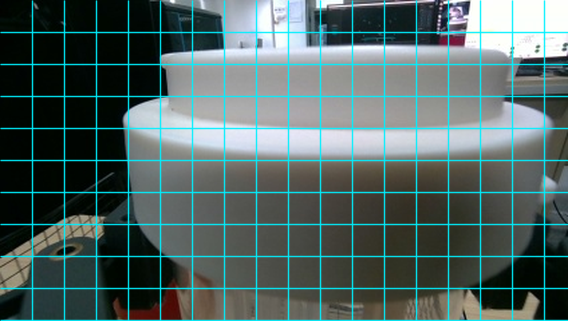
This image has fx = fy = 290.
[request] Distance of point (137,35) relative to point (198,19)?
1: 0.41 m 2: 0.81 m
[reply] 1: 0.41 m
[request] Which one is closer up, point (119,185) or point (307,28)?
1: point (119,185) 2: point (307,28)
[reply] 1: point (119,185)
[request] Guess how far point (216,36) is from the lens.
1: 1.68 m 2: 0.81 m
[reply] 1: 1.68 m
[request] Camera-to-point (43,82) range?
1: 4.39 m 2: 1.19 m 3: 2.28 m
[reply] 2: 1.19 m
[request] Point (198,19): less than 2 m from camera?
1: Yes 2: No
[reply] 1: Yes
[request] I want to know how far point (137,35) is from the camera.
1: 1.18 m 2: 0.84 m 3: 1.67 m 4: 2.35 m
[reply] 1: 1.18 m
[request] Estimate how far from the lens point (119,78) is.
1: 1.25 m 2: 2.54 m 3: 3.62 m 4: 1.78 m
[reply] 1: 1.25 m
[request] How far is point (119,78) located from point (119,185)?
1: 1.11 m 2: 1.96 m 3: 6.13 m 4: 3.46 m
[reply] 1: 1.11 m
